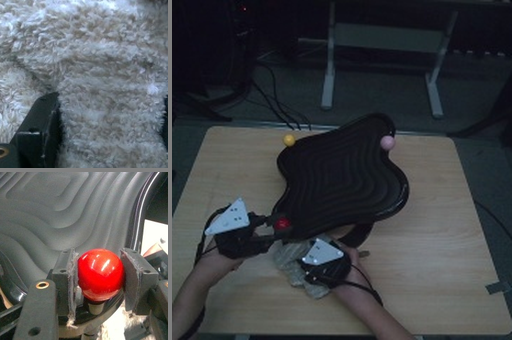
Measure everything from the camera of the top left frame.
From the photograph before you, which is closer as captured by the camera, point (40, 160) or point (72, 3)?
point (40, 160)

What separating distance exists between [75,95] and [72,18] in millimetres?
30

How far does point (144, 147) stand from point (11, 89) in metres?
0.057

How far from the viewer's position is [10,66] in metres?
0.099

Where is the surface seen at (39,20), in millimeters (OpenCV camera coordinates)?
(-17, -25, 95)

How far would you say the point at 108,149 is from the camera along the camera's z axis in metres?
0.082

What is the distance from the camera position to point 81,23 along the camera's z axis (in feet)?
0.308

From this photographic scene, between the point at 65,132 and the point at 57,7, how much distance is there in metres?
0.048

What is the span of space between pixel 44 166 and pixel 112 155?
24mm

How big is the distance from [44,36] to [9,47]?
15 millimetres

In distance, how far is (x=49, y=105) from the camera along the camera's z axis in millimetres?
87

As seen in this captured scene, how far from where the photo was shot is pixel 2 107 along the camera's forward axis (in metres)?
0.096

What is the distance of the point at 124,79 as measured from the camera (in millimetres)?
90

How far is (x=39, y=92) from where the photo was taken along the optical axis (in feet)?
0.323

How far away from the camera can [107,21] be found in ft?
0.308

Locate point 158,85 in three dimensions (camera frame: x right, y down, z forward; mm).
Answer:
(29, 0, 92)

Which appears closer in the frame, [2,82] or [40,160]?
[40,160]

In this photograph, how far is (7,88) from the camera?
0.321 ft

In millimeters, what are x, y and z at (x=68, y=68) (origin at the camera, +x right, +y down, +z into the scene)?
(-6, -6, 93)

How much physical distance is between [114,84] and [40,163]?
0.129 feet
